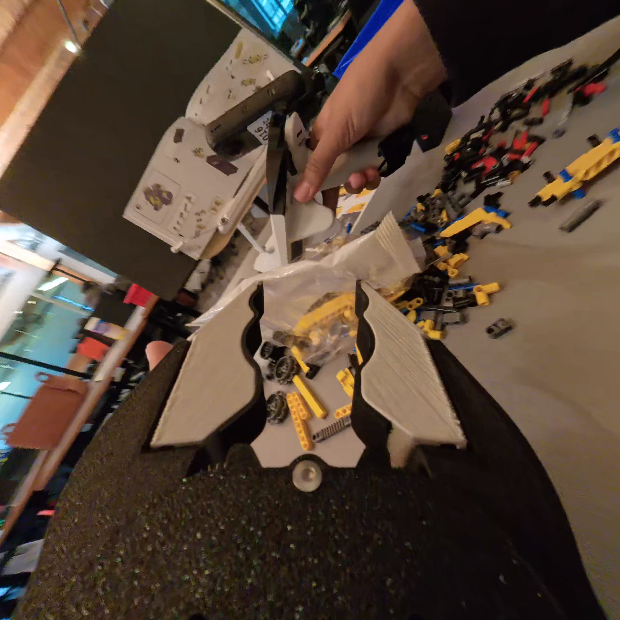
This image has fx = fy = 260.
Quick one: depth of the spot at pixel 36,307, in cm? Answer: around 490.2 cm
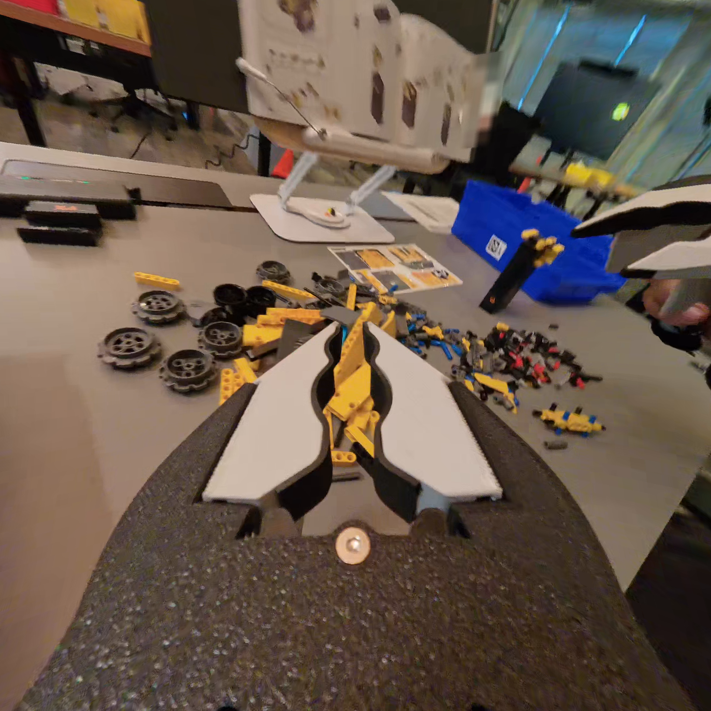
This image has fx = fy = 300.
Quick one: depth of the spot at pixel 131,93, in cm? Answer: around 264.8 cm
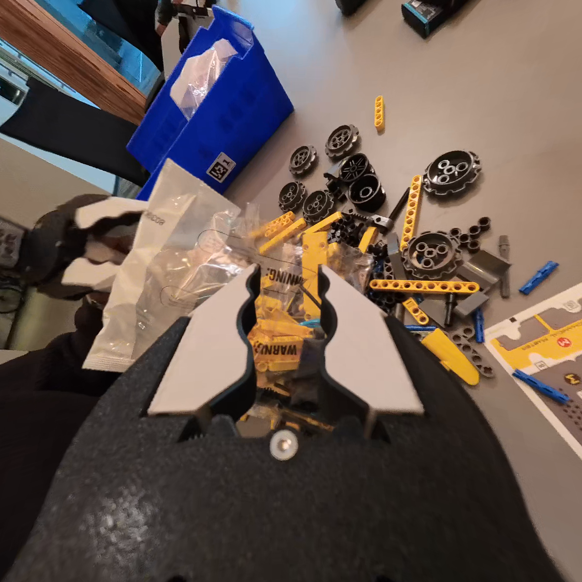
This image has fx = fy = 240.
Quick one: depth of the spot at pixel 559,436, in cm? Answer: around 13.3 cm
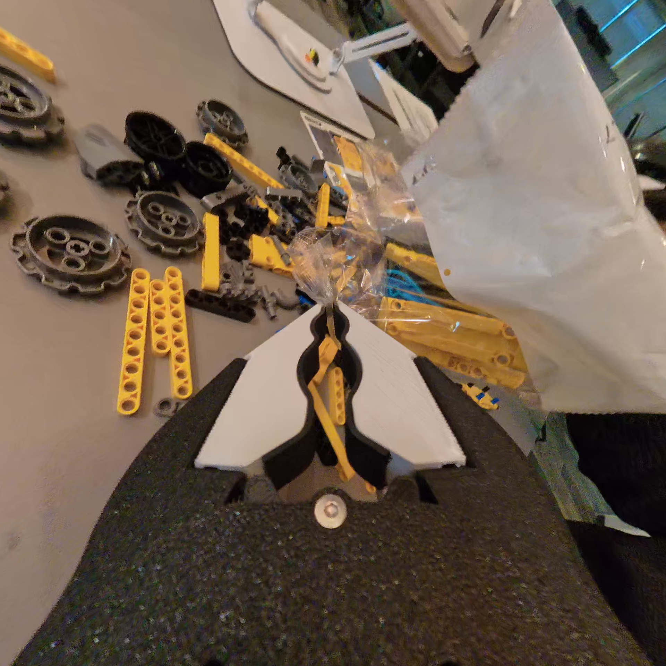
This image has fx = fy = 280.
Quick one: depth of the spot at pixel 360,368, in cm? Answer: around 9.3 cm
